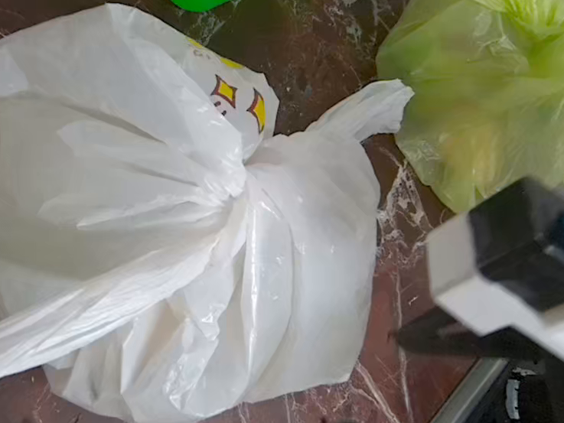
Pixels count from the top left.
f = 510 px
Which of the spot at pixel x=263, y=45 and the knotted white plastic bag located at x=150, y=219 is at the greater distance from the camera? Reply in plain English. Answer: I think the spot at pixel x=263, y=45.
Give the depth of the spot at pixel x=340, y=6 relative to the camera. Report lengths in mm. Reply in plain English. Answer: The camera is 572mm from the spot at pixel x=340, y=6.
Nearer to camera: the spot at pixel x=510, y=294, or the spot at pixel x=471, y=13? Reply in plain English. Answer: The spot at pixel x=510, y=294, by the look of it.
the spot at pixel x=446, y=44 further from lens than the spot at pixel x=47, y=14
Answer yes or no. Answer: Yes
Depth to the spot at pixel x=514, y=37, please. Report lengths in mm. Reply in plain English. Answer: 522mm or so.
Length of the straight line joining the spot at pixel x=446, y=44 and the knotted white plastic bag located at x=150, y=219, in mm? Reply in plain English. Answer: Best guess: 409mm.
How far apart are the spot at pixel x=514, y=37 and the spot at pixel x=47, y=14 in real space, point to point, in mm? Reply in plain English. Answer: Approximately 423mm.
